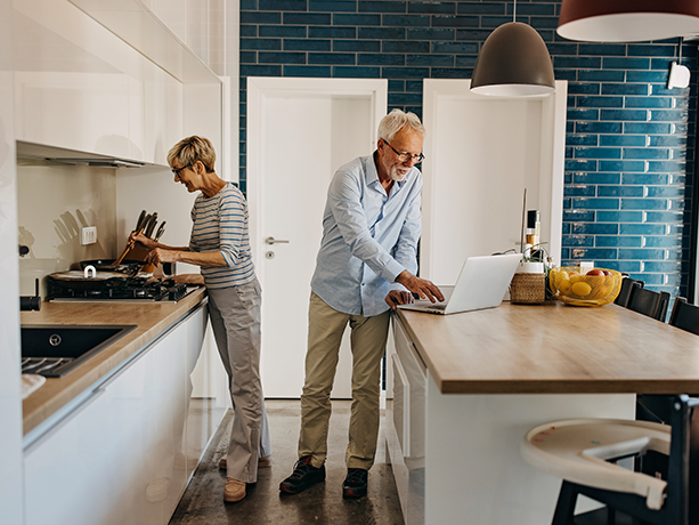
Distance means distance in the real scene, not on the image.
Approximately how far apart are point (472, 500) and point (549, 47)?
10.6ft

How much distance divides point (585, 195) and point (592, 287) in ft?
5.73

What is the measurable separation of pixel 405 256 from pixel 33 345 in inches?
61.6

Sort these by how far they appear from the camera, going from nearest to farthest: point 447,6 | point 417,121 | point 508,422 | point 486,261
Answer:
point 508,422 < point 486,261 < point 417,121 < point 447,6

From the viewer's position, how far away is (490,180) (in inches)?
171

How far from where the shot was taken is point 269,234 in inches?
174

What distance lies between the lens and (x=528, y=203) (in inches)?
171

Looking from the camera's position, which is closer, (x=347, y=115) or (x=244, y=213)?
(x=244, y=213)

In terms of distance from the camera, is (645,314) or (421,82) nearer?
(645,314)

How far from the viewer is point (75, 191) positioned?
3052 millimetres

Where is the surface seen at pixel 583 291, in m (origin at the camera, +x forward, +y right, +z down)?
(2.64, 0.95, 0.12)

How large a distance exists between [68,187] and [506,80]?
198cm

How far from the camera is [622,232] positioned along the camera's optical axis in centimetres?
423

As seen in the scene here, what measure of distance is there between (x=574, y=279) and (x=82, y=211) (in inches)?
89.2

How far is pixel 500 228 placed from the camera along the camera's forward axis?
4341 mm

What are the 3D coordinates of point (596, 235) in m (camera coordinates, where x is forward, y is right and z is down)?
(4.24, 1.62, -0.18)

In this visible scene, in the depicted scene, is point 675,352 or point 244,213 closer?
point 675,352

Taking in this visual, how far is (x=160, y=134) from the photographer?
127 inches

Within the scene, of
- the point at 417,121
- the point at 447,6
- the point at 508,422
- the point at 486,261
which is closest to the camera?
the point at 508,422

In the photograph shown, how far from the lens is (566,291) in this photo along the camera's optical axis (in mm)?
2708

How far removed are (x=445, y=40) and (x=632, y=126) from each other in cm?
132

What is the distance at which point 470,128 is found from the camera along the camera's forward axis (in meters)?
4.31

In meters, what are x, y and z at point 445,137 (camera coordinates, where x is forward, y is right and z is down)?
(4.31, 0.63, -0.83)
